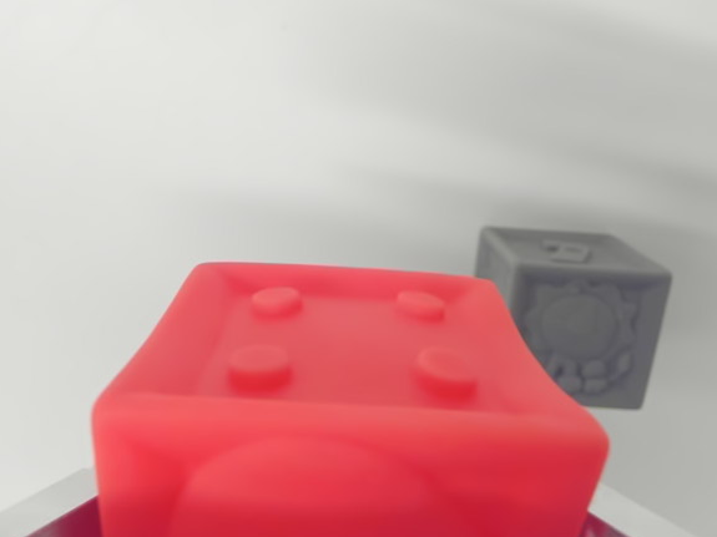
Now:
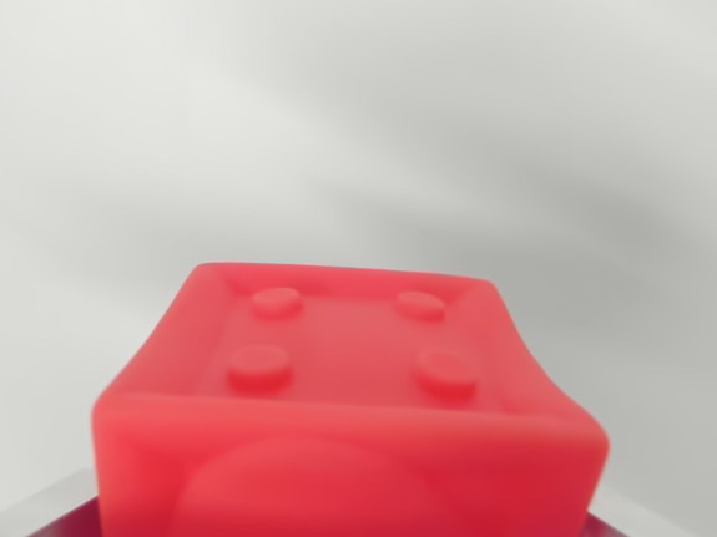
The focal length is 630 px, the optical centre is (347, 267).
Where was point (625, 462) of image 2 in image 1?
[37, 172]
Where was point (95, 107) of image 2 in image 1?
out of view
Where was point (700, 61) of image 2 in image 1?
out of view
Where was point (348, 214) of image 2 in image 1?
out of view
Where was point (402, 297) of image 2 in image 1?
moved
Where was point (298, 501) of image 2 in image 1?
moved
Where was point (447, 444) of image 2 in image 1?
moved
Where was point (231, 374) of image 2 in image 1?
on the gripper
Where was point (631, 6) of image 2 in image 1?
out of view
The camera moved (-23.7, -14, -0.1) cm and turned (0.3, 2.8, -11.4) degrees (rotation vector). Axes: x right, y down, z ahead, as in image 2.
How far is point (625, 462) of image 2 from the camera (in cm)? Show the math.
Match in image 1: (37, 172)
Lens distortion: small
Without the rotation = (37, 172) rotated by (-0.3, -2.8, 11.4) degrees = (24, 109)
Disparity in x = 24 - 625 = -601 px
Pixels from centre = 24 - 347 = -323 px
Depth = (focal length · move right - pixels from centre · move ahead) / disparity = (630 · (-23.7) - (-323) · (-0.1)) / (-601) = (-14931 - 32.3) / (-601) = -14963.3 / (-601) = 24.9 cm
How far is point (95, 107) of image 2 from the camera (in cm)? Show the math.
Match in image 1: out of view, so can't triangulate
Depth ≈ 21.7 cm
